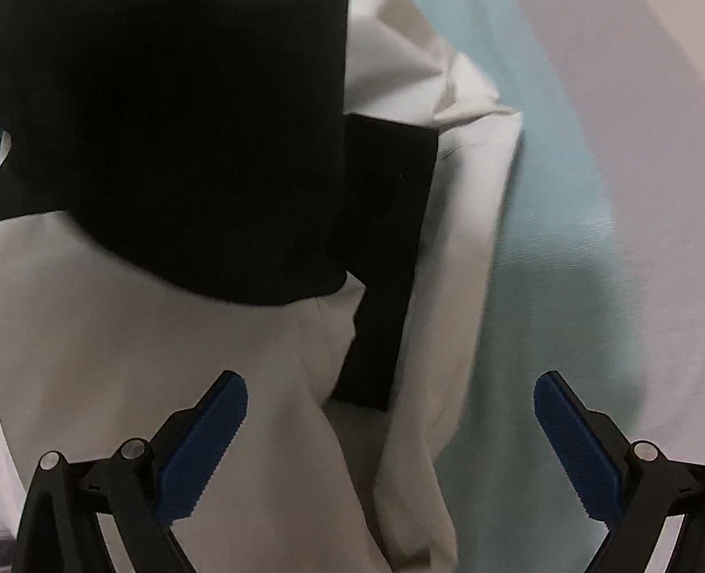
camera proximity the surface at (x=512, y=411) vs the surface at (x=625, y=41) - the surface at (x=512, y=411)
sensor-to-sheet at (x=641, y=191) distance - 14.8 cm
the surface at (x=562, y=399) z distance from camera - 8.5 cm
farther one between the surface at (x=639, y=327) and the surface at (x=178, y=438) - the surface at (x=639, y=327)
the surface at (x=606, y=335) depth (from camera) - 14.0 cm
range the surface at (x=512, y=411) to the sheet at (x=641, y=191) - 14.8 cm
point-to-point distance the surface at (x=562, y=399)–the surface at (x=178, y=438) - 10.6 cm
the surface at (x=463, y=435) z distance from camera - 15.5 cm
